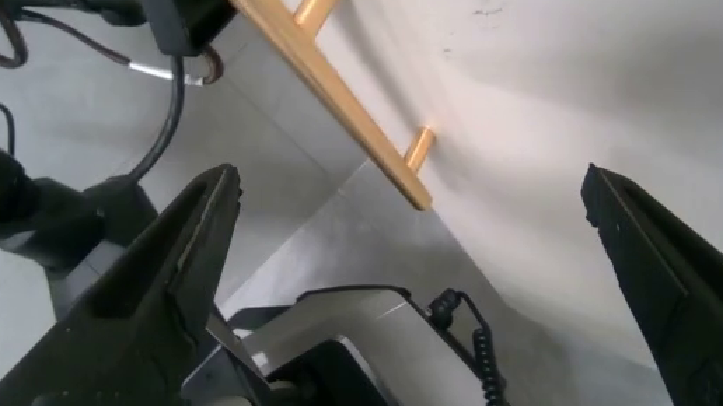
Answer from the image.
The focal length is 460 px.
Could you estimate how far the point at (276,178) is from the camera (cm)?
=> 85.8 centimeters.
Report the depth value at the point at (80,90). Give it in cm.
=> The camera is 59.6 centimeters from the point at (80,90).
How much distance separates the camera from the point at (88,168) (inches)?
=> Looks like 26.3 inches.
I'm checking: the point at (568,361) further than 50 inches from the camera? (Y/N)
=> N.
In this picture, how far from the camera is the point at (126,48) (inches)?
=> Approximately 23.6 inches.
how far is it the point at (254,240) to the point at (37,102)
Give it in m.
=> Estimated: 0.445 meters.
